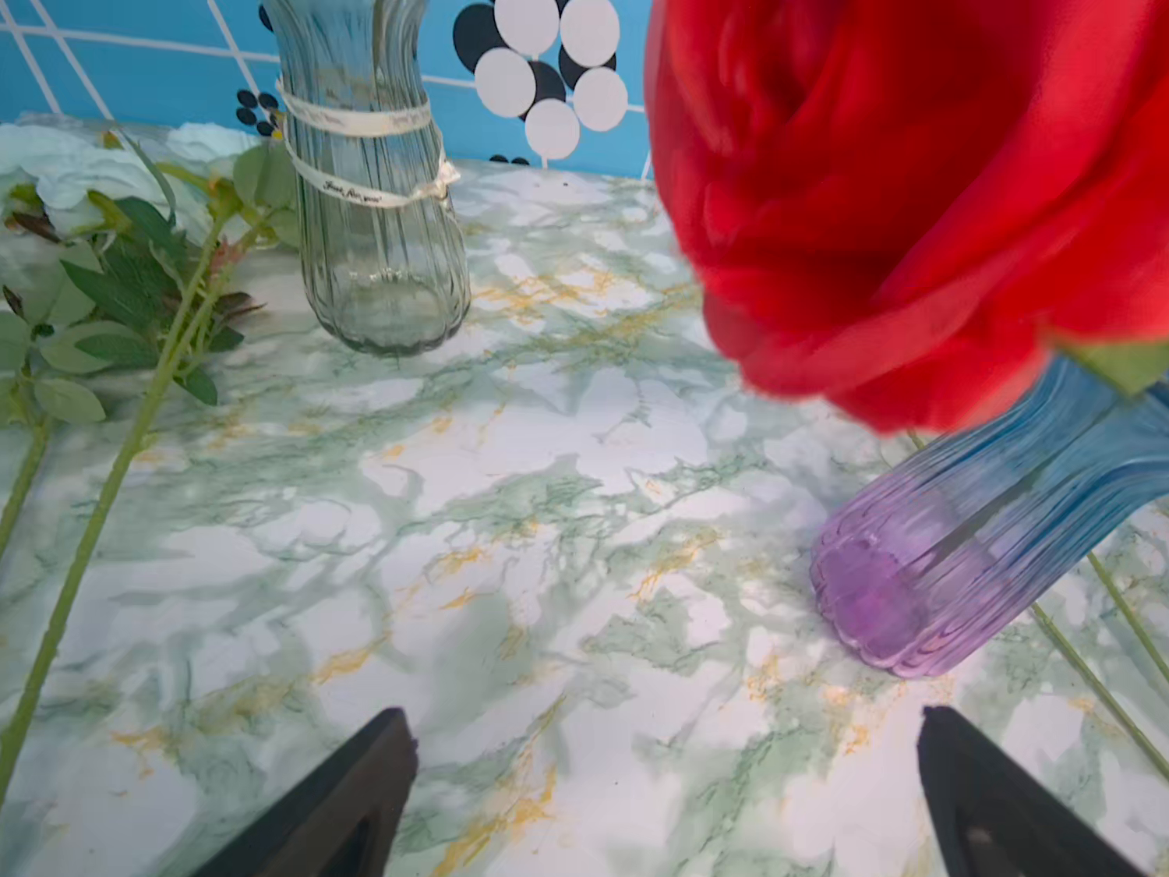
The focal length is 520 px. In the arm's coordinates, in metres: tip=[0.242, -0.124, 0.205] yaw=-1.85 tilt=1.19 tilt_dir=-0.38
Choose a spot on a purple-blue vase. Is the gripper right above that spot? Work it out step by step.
Purple-blue vase: pixel (937, 558)
Going straight down, the gripper lands at: (549, 844)
Gap right in the picture ~ 0.173 m
Gap up in the picture ~ 0.108 m
Picture right, in the arm's axes = (cos(yaw), sin(yaw)) = (cos(-1.85), sin(-1.85)) = (-0.276, -0.961)
Picture up, in the arm's axes = (-sin(yaw), cos(yaw)) = (0.961, -0.276)
Move = gap right * picture right + gap up * picture up = 0.173 * (-0.276, -0.961) + 0.108 * (0.961, -0.276) = (0.056, -0.196) m
Goal = tip + move = (0.242, -0.124) + (0.056, -0.196) = (0.298, -0.320) m
Length of the move = sqrt(0.056**2 + (-0.196)**2) = 0.204 m
Lined up (within 0.02 m)? 0.204 >= 0.02, so no
